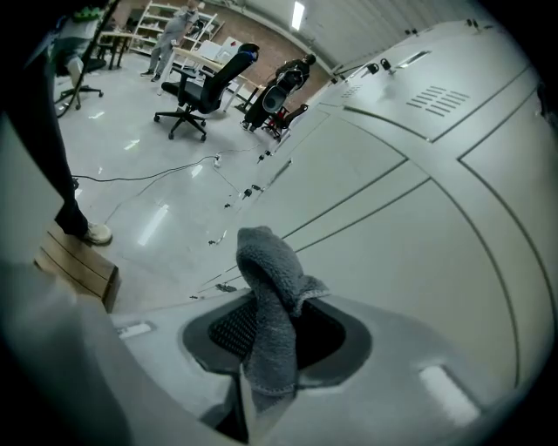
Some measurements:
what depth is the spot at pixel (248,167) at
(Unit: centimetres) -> It's 158.4 cm away.
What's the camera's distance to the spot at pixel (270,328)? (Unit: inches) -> Roughly 2.8 in.
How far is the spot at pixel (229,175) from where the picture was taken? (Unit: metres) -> Depth: 1.303 m.
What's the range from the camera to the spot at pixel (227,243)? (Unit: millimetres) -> Its depth is about 454 mm.
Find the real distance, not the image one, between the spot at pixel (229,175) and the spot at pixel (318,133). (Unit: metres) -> Somewhere around 1.240 m.
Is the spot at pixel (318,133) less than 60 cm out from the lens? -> Yes
